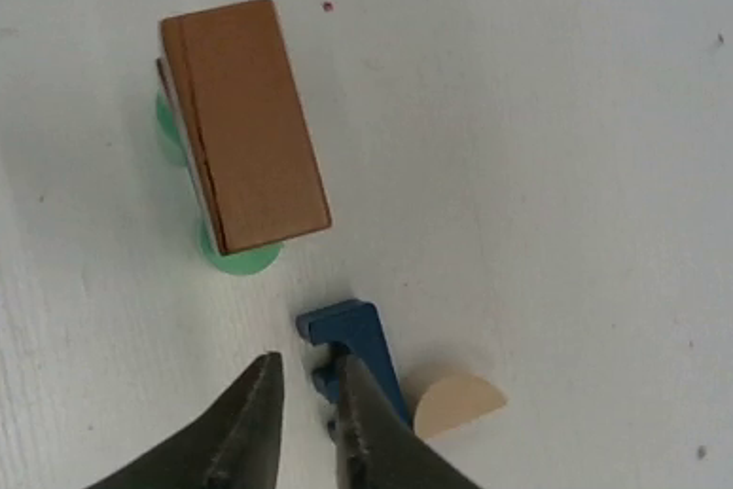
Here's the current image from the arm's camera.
> What is the true length of the brown brick, not its size in pixels?
about 5.9 centimeters
> Grasp planning: width of the brown brick?
about 3.0 centimeters
> Can you tell how far the brown brick is from the camera?
about 18.4 centimeters
